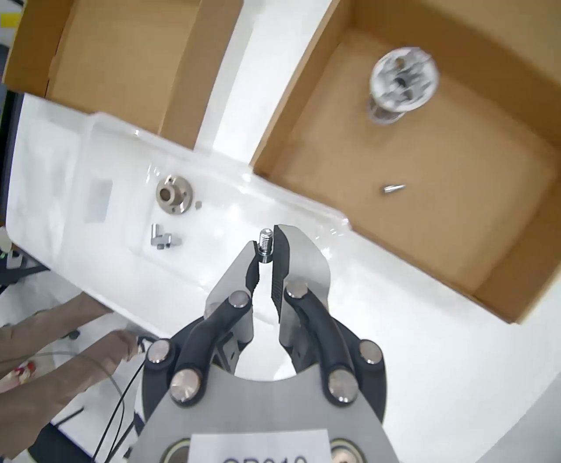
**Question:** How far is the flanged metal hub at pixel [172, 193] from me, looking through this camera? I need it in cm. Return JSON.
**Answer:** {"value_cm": 29.2}

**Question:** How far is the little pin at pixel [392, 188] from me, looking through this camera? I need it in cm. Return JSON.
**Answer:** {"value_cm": 24.9}

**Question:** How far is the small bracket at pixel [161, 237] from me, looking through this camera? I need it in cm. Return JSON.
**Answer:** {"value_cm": 31.9}

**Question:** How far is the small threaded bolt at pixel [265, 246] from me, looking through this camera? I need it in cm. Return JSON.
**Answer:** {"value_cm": 12.5}

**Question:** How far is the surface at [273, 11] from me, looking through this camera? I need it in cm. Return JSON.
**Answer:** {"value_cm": 25.2}

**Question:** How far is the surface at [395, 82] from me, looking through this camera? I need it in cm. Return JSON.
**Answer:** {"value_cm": 18.6}

